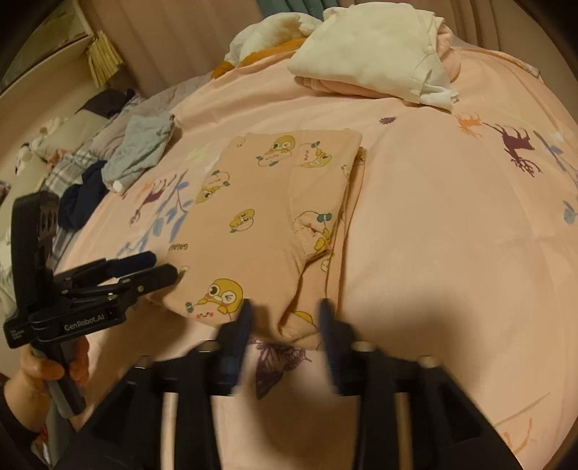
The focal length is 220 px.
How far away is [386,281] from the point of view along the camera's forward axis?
0.429 ft

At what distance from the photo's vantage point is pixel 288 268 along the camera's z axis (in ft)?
0.449

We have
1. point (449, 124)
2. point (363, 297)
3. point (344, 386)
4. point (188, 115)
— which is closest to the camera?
point (344, 386)

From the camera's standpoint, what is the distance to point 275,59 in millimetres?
380

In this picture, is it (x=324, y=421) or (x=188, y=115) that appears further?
(x=188, y=115)

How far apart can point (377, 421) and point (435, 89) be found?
36.6cm

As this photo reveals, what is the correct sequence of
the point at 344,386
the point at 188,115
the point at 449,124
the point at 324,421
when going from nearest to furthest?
the point at 344,386 → the point at 324,421 → the point at 449,124 → the point at 188,115

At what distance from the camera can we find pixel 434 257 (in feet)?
0.414

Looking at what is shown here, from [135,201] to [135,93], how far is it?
1.234 m

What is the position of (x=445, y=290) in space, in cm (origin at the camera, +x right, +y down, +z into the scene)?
(9.7, 2.7, 11.2)

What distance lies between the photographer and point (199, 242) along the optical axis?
18.7 cm

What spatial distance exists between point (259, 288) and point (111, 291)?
4.27 inches

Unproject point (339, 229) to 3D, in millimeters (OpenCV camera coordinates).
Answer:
(34, -12, 151)

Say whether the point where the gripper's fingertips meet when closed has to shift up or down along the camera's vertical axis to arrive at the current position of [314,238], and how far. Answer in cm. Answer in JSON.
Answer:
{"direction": "up", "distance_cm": 4.2}

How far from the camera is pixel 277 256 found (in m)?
0.143

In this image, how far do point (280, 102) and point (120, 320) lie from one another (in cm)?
46.2

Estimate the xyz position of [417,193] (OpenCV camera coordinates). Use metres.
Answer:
(0.107, -0.045, 0.160)

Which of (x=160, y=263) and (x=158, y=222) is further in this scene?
(x=158, y=222)

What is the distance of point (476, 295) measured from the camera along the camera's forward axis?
0.327 ft

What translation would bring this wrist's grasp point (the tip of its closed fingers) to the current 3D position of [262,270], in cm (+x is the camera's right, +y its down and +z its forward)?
(-1.8, -2.1, 1.3)

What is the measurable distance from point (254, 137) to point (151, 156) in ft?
1.332

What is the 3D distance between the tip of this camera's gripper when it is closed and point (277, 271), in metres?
0.024

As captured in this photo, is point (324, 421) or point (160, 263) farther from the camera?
point (160, 263)

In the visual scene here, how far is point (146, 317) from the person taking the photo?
18.1cm

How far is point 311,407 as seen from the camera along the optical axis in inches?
4.00

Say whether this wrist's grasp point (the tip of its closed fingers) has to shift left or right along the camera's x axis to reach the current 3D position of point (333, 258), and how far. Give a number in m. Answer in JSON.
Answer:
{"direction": "right", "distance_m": 0.028}

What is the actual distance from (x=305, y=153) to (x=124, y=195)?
529mm
